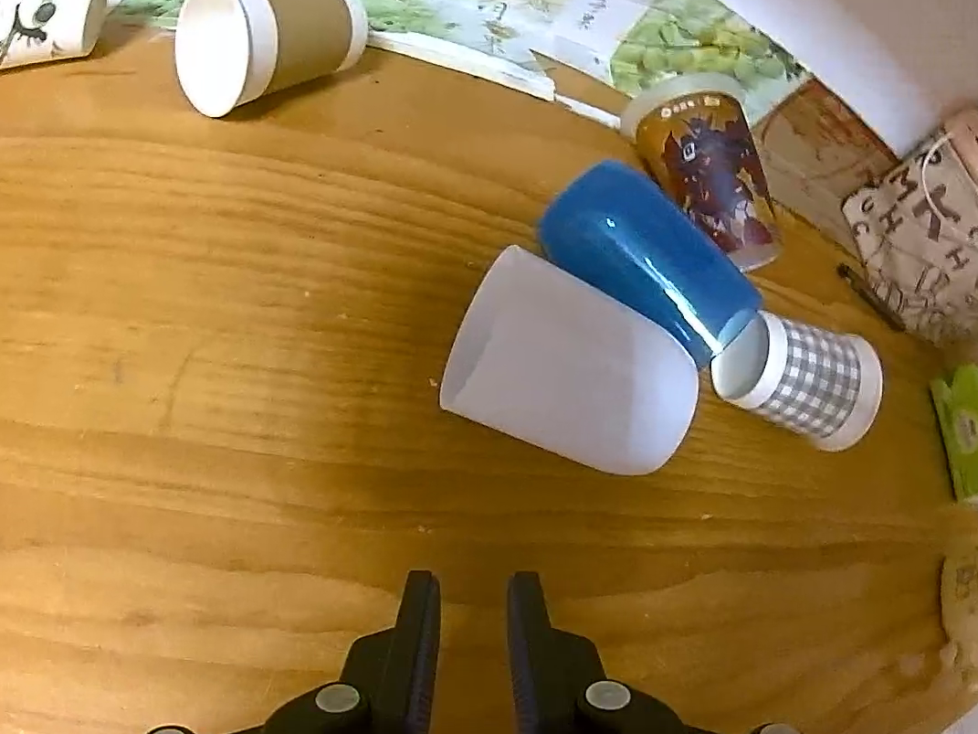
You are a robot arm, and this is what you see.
Operator: Of the two ends of the x-interval covering the printed cup near (248, 42) and the frosted white cup near (552, 365), which, left or right, is set by the frosted white cup near (552, 365)?
Robot: right
Operator: Approaching the frosted white cup near (552, 365) to sweep it apart from the printed cup near (248, 42): come at it from the right or left, in camera terms?
Robot: left
